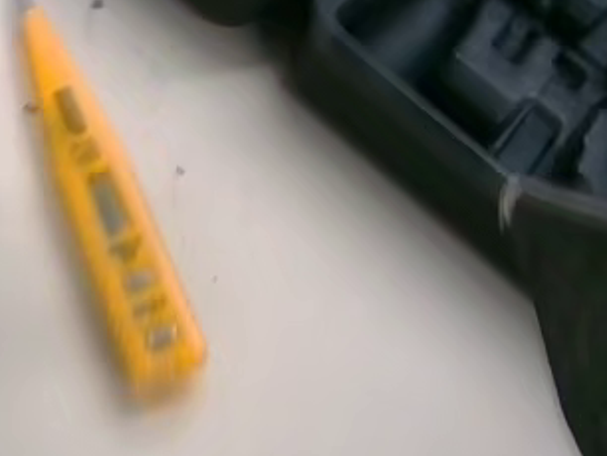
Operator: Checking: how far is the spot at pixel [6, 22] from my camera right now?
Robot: 19.3 centimetres
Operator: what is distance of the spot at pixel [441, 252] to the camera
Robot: 21.6 centimetres
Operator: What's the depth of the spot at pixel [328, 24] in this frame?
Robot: 19.8 centimetres
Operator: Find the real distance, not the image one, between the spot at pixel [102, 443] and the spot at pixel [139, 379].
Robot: 1.5 centimetres
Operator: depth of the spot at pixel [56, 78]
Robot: 18.1 centimetres
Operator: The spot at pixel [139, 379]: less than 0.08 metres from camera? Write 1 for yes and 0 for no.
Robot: 0
